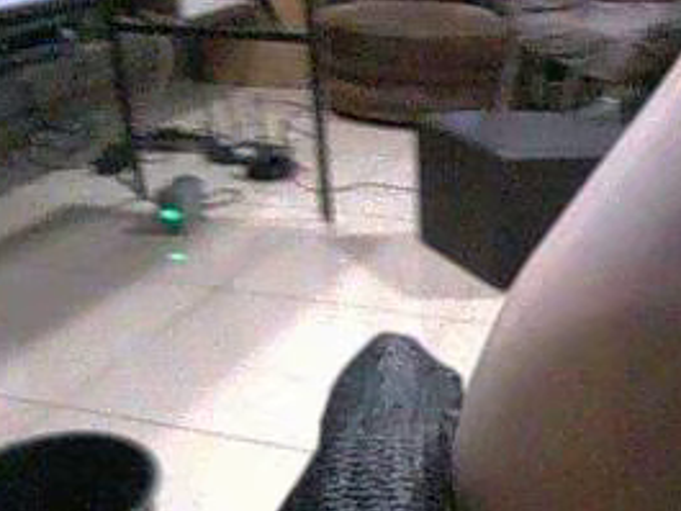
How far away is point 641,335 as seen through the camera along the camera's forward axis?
0.06 metres

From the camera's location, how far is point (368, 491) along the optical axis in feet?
0.22

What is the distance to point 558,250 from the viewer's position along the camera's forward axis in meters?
0.07

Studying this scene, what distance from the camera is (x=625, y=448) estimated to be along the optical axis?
0.06 meters

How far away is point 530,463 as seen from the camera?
6.5cm

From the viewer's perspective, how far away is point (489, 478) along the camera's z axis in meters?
0.07

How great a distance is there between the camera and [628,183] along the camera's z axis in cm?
6.3
